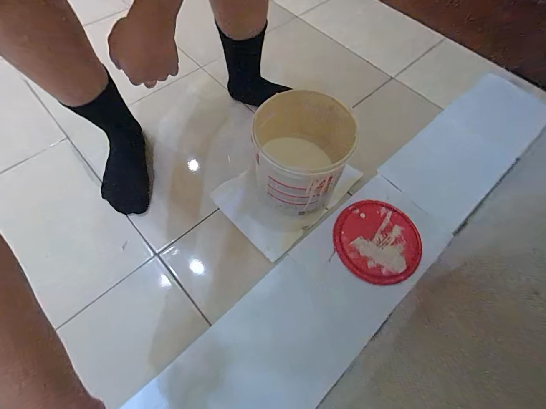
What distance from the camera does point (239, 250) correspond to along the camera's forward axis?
0.534m

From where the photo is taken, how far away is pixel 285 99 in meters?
0.612

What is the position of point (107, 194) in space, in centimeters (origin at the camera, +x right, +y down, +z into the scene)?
(-35.3, -2.2, 57.5)

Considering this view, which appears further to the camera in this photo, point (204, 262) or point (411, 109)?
point (411, 109)

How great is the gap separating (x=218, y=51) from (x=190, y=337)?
26.43 inches

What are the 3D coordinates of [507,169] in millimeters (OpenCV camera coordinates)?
(585, -88, 670)

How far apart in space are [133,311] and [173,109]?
478 millimetres

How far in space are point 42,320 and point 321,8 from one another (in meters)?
1.198

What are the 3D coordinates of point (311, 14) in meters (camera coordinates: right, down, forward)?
(0.148, -0.728, 1.028)

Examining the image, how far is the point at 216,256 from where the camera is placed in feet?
1.756

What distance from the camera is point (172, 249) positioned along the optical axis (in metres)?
0.534

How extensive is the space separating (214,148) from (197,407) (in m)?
0.513

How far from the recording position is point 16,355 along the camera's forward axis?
22.2cm

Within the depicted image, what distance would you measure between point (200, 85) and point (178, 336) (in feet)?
1.981

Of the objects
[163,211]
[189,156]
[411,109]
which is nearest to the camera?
[163,211]

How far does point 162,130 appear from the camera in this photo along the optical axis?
658 mm

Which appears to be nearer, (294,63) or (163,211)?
(163,211)

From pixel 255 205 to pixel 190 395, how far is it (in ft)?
1.145

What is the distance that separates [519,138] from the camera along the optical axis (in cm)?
71.4

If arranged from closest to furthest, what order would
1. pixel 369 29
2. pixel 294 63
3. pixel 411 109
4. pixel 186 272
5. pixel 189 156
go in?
pixel 186 272 → pixel 189 156 → pixel 411 109 → pixel 369 29 → pixel 294 63

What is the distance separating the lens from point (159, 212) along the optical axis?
57.4 cm

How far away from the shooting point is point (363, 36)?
0.956 metres

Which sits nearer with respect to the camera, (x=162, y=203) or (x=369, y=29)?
(x=162, y=203)
